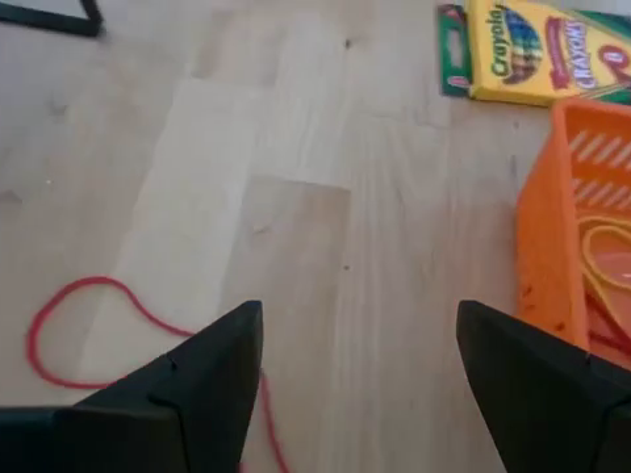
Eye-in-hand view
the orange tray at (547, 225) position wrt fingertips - 7.3 cm to the right, 0.8 cm up and 5.1 cm forward
